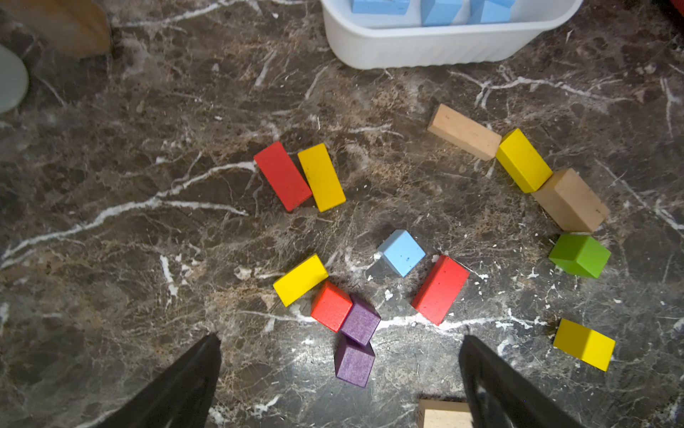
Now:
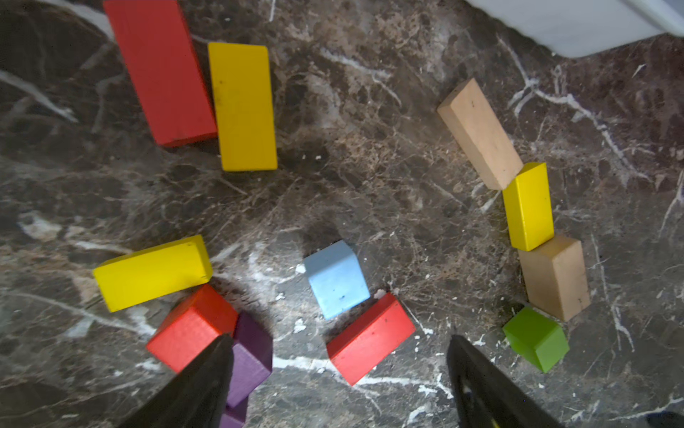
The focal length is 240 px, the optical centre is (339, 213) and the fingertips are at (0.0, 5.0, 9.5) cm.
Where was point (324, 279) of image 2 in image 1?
[393, 250]
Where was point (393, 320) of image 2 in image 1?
[450, 270]
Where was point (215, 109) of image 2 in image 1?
[308, 182]
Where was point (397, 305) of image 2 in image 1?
[449, 260]
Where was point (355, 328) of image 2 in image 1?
[425, 285]
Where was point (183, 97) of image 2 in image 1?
[293, 183]
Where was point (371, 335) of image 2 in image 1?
[438, 285]
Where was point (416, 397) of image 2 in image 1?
[497, 332]
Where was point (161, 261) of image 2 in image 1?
[302, 271]
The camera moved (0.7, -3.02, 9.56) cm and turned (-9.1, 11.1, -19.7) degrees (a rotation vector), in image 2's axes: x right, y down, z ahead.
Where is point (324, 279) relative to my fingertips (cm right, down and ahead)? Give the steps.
Match in image 1: (393, 250)
Lens distortion: small
Without the rotation = (393, 250) rotated by (9.1, -11.1, 19.7) degrees = (337, 219)
Parallax in y = 219 - 279 = -60 px
Pixels from centre = 219 - 213 = 6 px
Depth = (focal length × move down - pixels from centre × move ahead) / parallax = (240 × (-3.02) - 6 × 9.56) / (-60) = (-724.8 - 57.36) / (-60) = -782.16 / (-60) = 13.0 cm
Right of the camera ≈ -0.9 cm
Down from the camera ≈ 3.4 cm
From the fingertips = (right, down, depth) - fingertips = (-0.9, 3.4, 13.0) - (0.0, 5.0, 9.5) = (-0.9, -1.6, 3.5) cm
If I closed now, would that point be between the fingertips? no
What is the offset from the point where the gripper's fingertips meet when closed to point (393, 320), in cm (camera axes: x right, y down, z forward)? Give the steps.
Match in image 1: (450, 270)
Lens distortion: small
Without the rotation = (450, 270) rotated by (9.1, -11.1, 19.7) degrees = (379, 253)
Parallax in y = 253 - 320 = -67 px
Pixels from centre = 253 - 213 = 40 px
Depth = (focal length × move down - pixels from centre × move ahead) / parallax = (240 × (-3.02) - 40 × 9.56) / (-67) = (-724.8 - 382.4) / (-67) = -1107.2 / (-67) = 16.5 cm
Right of the camera ≈ 3.7 cm
Down from the camera ≈ 7.0 cm
From the fingertips = (right, down, depth) - fingertips = (3.7, 7.0, 16.5) - (0.0, 5.0, 9.5) = (3.7, 2.0, 7.0) cm
If I closed now, would that point be between the fingertips? no
